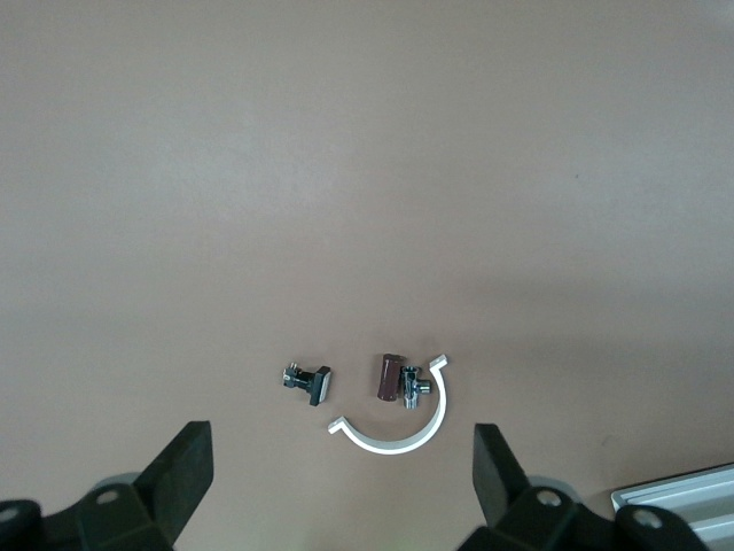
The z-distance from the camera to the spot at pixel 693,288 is 0.610 m.
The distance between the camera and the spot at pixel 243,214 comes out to 0.617 m.
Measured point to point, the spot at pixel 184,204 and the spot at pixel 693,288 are 0.717 m apart.
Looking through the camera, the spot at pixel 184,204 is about 0.618 m away.
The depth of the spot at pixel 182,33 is 0.587 m.
